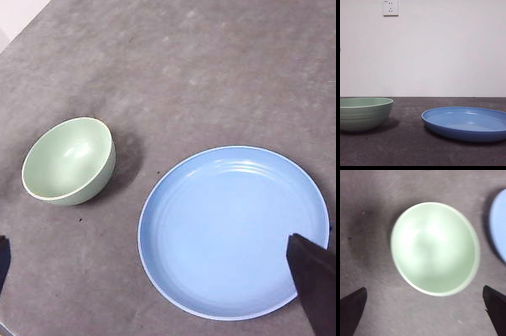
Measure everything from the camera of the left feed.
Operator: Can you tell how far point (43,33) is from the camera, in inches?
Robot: I'd estimate 32.9in.
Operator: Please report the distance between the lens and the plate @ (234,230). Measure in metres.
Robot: 0.422m from the camera.
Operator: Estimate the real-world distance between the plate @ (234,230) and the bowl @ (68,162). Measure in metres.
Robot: Approximately 0.280m.
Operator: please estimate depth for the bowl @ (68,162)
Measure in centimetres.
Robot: The bowl @ (68,162) sits about 57.1cm away.
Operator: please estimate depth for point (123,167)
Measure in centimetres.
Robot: Its depth is about 53.1cm.
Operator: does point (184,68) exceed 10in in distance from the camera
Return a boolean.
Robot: true
